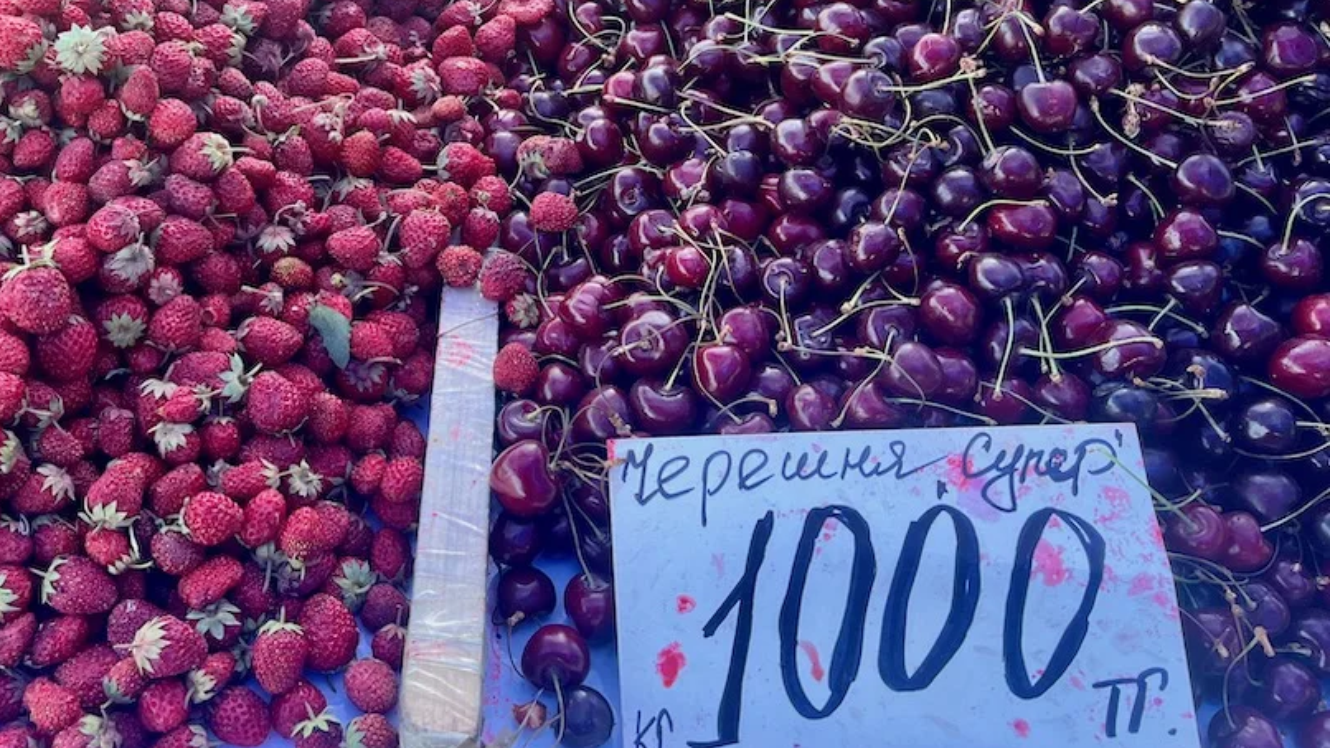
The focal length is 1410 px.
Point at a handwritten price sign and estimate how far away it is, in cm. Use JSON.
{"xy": [896, 608], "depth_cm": 57.1}
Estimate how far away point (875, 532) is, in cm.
57.4
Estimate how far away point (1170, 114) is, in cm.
58.9
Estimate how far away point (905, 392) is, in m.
0.59
